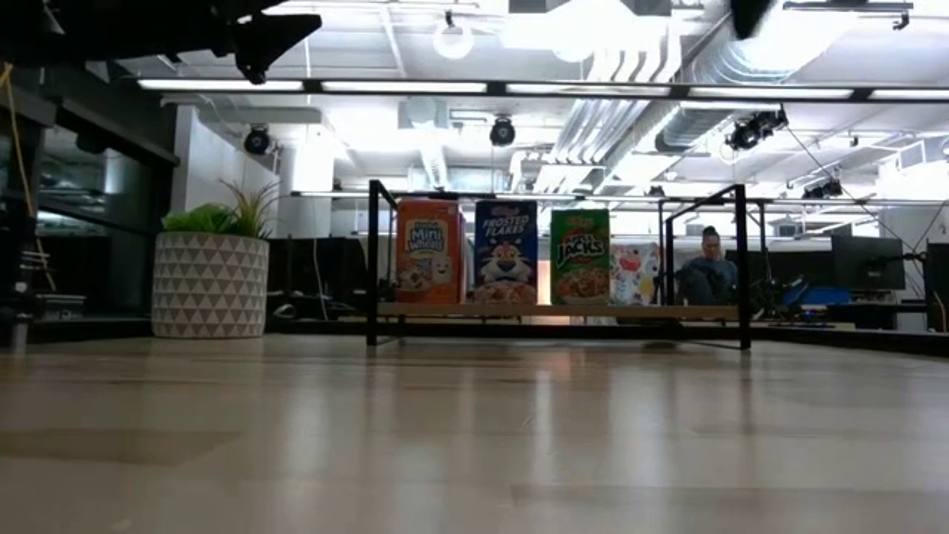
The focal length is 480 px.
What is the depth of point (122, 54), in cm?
44.3
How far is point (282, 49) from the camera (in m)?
0.495
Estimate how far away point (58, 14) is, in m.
0.454
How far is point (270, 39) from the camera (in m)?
0.487
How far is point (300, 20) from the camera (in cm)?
48.7
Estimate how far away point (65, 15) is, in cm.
41.7
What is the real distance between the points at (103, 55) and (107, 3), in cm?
4.7
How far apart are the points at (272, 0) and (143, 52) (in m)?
0.135
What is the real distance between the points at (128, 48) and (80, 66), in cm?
4.1
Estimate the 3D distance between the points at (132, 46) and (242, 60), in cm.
9.3
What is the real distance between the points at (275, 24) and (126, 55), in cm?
13.6
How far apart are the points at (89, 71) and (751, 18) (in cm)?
53.2
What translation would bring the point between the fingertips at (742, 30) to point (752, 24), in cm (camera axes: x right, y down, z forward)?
0.3, -0.1, -0.6
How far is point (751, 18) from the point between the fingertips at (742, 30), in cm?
0.9
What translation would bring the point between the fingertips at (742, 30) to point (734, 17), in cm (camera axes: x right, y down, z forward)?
-0.6, -0.7, -0.3
